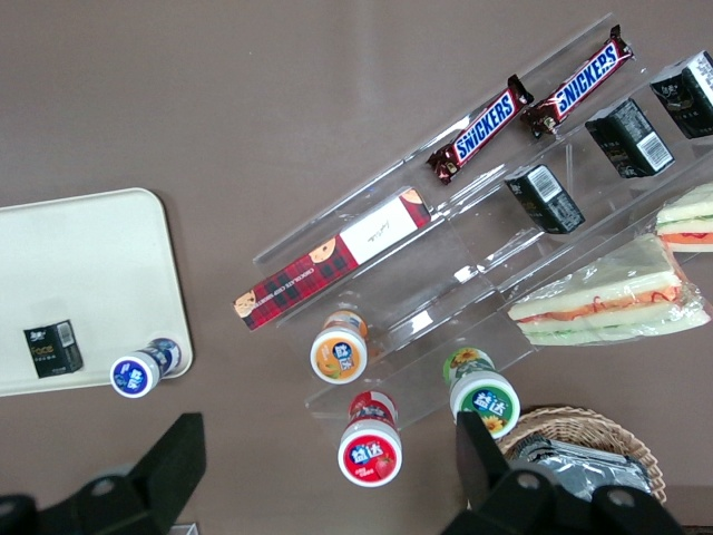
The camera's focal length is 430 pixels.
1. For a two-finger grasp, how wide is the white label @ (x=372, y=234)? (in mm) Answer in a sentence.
The white label @ (x=372, y=234) has a width of 39 mm.
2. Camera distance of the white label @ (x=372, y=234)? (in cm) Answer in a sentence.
The depth of the white label @ (x=372, y=234) is 45.4 cm.
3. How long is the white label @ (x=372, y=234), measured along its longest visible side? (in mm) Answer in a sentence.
The actual length of the white label @ (x=372, y=234) is close to 73 mm.
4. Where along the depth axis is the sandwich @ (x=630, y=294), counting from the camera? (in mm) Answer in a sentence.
Looking through the camera, the sandwich @ (x=630, y=294) is about 328 mm away.
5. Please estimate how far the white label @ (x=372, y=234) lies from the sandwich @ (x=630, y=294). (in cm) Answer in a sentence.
The distance separating the white label @ (x=372, y=234) and the sandwich @ (x=630, y=294) is roughly 23.9 cm.
